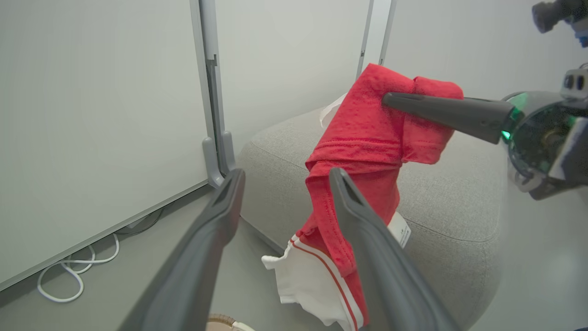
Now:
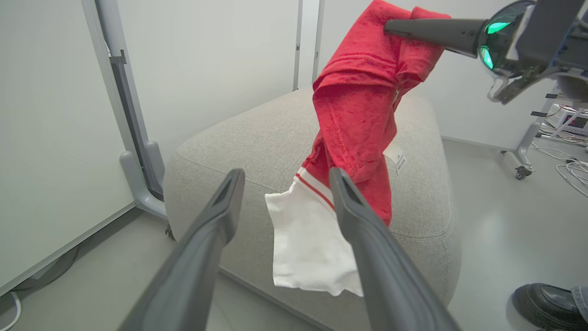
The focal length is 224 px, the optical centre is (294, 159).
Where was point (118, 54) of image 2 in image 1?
[212, 58]
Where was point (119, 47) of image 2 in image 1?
[213, 52]
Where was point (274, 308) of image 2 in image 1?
hidden
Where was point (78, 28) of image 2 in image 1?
[187, 36]
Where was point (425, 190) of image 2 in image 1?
[474, 200]
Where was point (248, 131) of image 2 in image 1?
[310, 129]
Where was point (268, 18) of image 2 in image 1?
[336, 26]
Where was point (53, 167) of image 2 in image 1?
[156, 142]
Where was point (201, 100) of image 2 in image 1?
[269, 99]
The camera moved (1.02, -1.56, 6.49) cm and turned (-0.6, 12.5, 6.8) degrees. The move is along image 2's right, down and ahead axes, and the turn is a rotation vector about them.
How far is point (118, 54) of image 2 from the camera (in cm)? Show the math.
Same point in image 1: (212, 58)
Lens distortion: too large to triangulate
Depth ≈ 53.6 cm
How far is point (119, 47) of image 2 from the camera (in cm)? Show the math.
Same point in image 1: (213, 52)
Lens distortion: too large to triangulate
Depth ≈ 53.3 cm
